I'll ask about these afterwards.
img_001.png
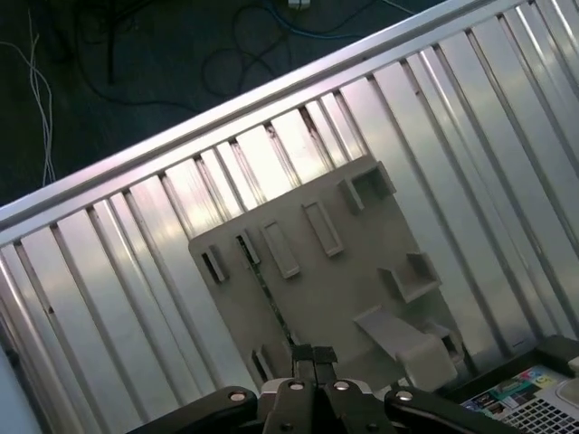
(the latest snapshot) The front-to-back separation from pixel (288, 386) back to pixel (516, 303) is 251 millimetres.
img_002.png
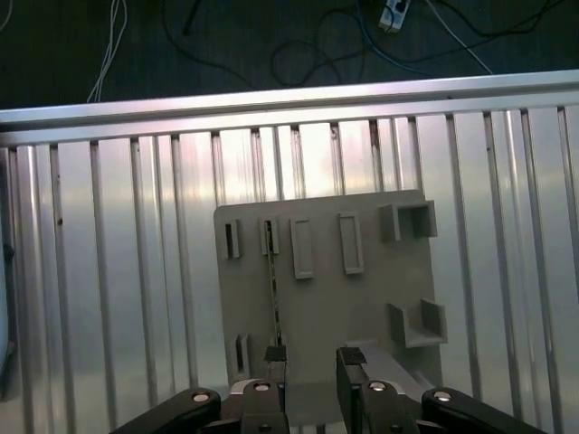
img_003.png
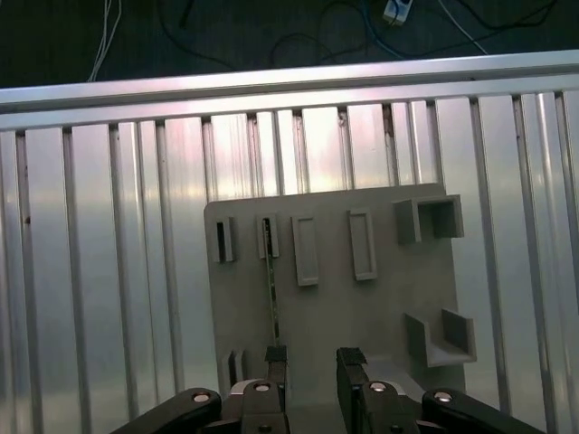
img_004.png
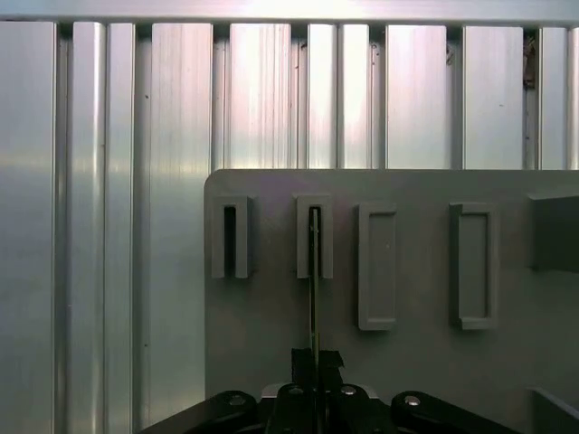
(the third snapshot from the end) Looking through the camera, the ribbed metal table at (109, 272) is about 346 millimetres away.
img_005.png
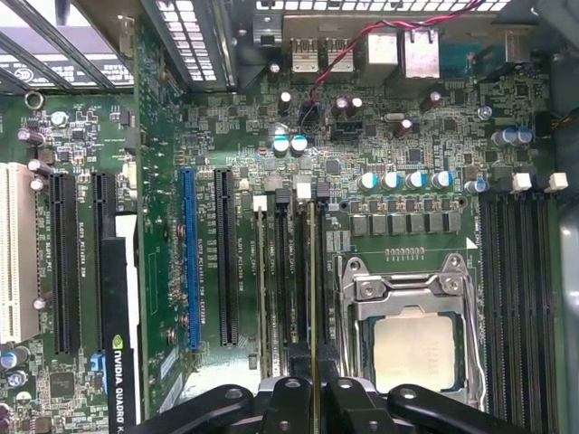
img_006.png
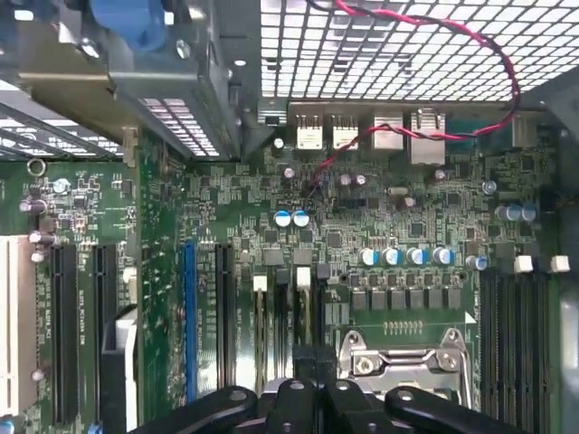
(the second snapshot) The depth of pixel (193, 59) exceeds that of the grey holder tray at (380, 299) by 833 millimetres.
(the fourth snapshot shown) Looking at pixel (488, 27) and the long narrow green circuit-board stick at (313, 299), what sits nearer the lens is the long narrow green circuit-board stick at (313, 299).
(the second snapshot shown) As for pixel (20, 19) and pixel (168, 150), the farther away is pixel (20, 19).
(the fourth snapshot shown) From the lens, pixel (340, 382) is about 121 millimetres away.
